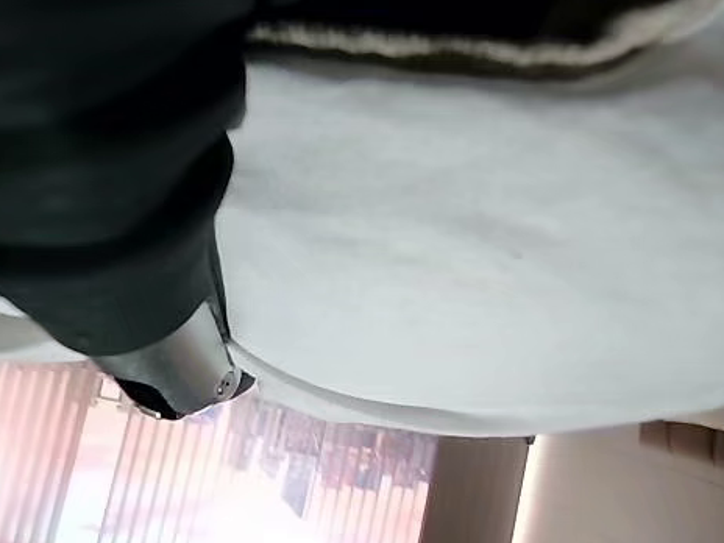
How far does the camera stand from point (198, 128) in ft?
0.23

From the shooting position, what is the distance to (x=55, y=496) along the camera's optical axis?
1492 millimetres

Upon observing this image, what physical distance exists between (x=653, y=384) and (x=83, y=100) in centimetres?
15.8

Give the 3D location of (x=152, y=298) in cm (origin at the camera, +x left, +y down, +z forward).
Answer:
(3.8, 0.5, 8.5)

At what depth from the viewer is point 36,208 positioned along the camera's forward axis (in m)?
0.06

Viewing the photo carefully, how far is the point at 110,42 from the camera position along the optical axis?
5.8 centimetres

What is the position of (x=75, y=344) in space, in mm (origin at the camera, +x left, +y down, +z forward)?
(55, 14, 88)

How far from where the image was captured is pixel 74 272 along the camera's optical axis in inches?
3.10

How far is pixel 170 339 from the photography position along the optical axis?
104 millimetres

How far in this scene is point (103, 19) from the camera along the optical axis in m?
0.06

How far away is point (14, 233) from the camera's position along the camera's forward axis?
0.07 m

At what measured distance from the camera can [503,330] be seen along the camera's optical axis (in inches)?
4.90

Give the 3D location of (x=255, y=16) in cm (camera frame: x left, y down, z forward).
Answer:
(1.8, -4.1, 8.4)

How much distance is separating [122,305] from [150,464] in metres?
1.75
